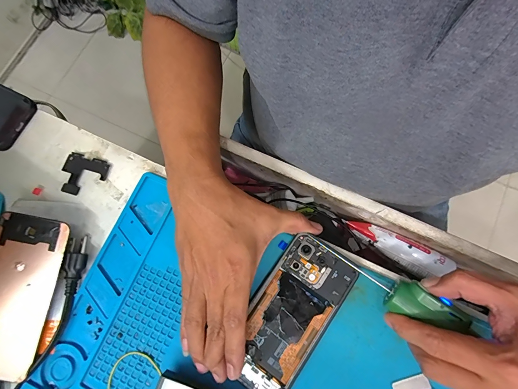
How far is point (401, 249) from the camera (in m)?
0.346
